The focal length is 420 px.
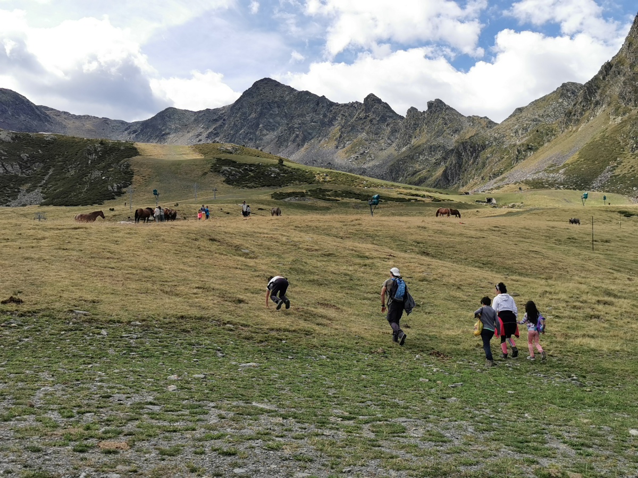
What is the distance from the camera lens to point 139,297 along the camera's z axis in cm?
2147

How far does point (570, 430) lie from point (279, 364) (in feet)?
29.8

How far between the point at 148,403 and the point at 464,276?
28995mm

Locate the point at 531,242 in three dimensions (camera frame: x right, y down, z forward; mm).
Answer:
(26138, 489, 51781)

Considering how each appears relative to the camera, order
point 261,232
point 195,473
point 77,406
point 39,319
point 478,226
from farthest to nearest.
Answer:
point 478,226, point 261,232, point 39,319, point 77,406, point 195,473

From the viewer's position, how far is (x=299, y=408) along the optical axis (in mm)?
10508

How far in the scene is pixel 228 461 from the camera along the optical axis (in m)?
7.21

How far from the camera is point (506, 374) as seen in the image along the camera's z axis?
15977mm

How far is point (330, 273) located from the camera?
3241 cm

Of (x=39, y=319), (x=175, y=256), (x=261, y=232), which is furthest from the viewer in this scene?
(x=261, y=232)

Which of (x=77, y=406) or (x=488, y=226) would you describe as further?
(x=488, y=226)

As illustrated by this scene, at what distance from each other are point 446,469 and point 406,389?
5969 mm

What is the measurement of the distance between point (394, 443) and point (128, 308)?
15.2 metres

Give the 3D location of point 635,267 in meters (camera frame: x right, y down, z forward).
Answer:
(33.73, 3.03, 44.94)

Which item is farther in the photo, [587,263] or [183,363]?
[587,263]

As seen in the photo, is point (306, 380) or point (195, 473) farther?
point (306, 380)

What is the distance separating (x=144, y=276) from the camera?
25156 millimetres

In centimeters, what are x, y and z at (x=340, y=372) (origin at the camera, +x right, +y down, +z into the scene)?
(75, 464, 1471)

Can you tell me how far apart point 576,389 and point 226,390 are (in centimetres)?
1175

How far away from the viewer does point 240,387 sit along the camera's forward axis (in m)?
12.1

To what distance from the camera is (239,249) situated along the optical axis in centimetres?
3616

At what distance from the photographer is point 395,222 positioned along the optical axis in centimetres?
5709

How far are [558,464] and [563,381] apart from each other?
9.53m
